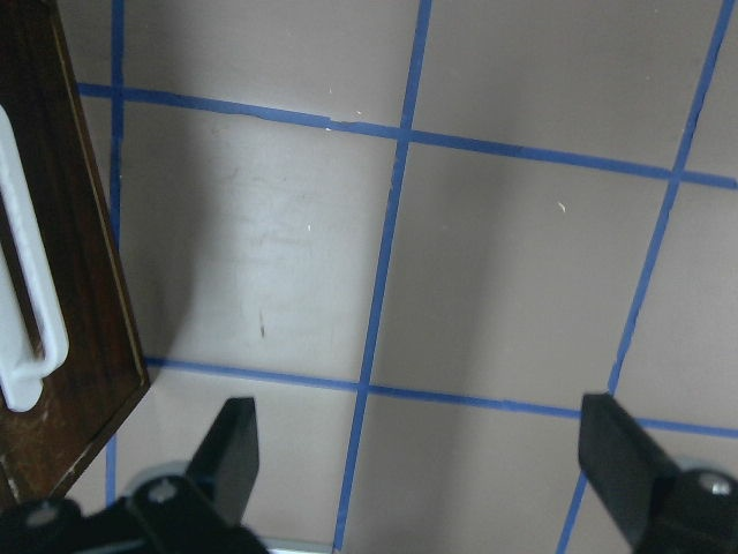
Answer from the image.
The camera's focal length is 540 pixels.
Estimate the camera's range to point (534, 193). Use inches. 18 inches
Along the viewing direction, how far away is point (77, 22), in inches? 17 inches
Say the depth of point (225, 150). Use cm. 45 centimetres
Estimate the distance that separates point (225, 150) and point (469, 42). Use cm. 22 centimetres
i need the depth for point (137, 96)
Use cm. 44 centimetres
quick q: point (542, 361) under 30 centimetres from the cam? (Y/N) N
